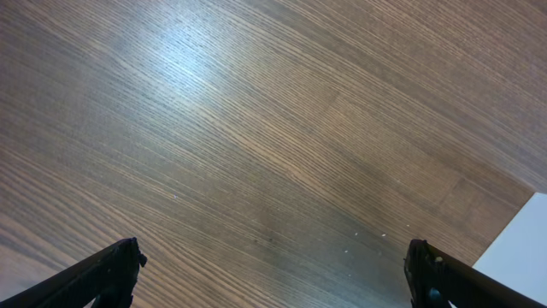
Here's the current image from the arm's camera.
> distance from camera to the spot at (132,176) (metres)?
0.281 metres
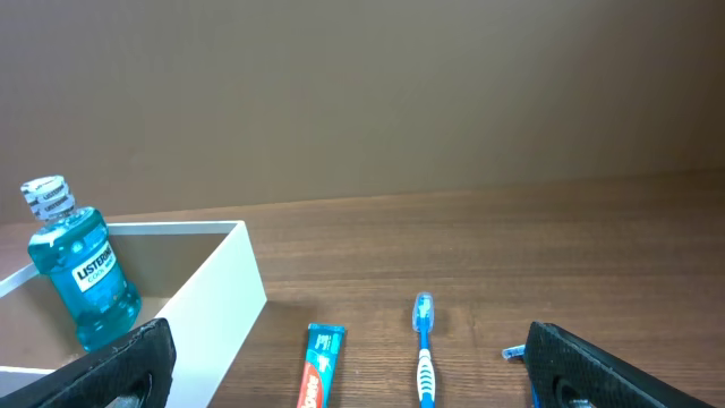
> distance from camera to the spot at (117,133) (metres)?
0.612 metres
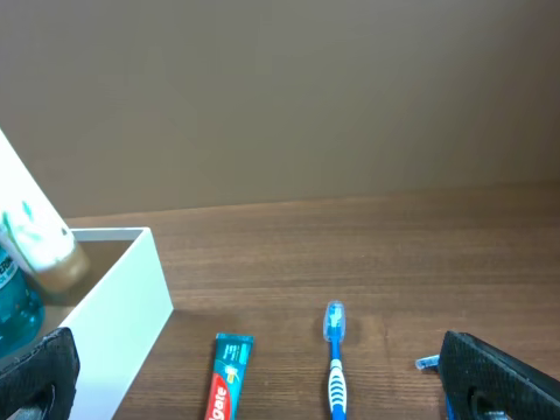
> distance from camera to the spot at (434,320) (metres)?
0.355 metres
